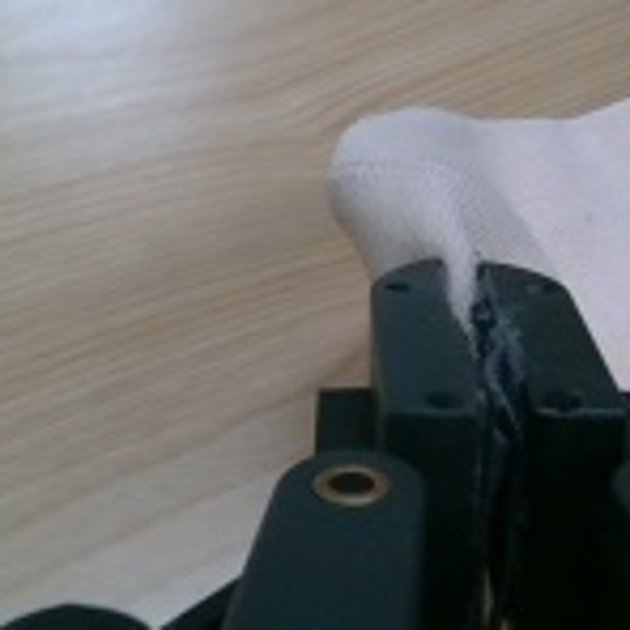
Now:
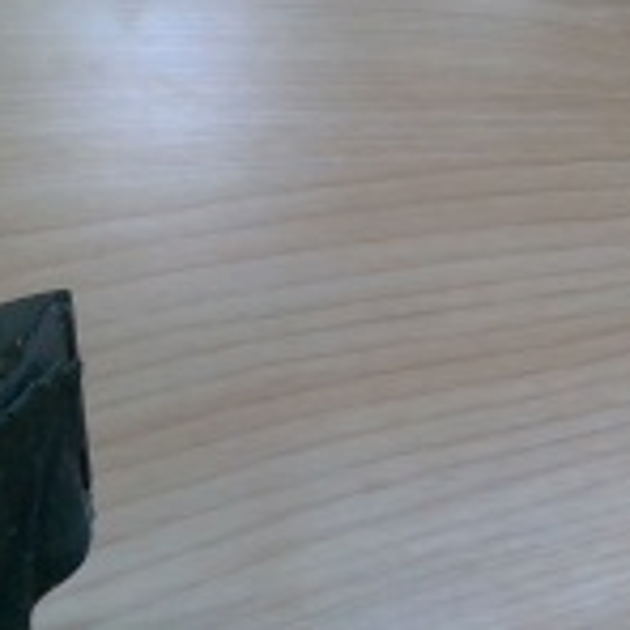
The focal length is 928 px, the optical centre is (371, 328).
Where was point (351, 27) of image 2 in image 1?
out of view
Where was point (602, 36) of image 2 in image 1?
[294, 146]
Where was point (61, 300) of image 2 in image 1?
on the gripper
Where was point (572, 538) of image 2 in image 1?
out of view
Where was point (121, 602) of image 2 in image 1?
out of view
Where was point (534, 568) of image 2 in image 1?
out of view
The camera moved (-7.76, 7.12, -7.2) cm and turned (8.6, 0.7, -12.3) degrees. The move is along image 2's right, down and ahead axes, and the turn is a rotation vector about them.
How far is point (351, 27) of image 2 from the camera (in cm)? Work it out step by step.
Same point in image 1: out of view, so can't triangulate
Estimated depth ≈ 23.0 cm
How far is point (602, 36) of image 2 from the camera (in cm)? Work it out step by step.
Same point in image 1: (294, 146)
Lens distortion: small
With the camera's turn undone = (294, 146) rotated by (-8.6, -0.7, 12.3) degrees = (309, 273)
Disparity in x = 309 − 602 = -293 px
Pixels from centre = 309 − 371 = -62 px
Depth = (focal length × move right − pixels from centre × move ahead) / disparity = (928 × (-7.76) − (-62) × (-7.2)) / (-293) = (-7201.28 − 446.4) / (-293) = -7647.68 / (-293) = 26.1 cm
